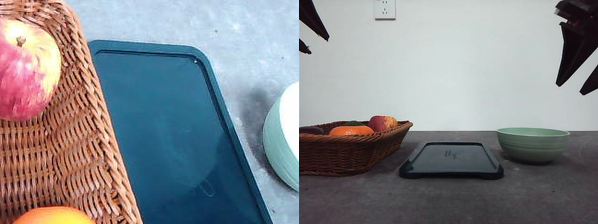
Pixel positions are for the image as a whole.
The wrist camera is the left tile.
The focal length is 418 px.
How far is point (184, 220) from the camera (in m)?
0.398
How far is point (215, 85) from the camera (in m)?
0.491
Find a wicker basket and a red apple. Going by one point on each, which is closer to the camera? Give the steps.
Wicker basket: pixel (85, 162), depth ≈ 33.5 cm
Red apple: pixel (12, 67), depth ≈ 30.0 cm
Compare the depths: 30.0 < 33.5
Answer: red apple
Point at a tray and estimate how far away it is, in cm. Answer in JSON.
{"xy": [186, 162], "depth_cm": 43.0}
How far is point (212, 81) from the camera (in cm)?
49.2
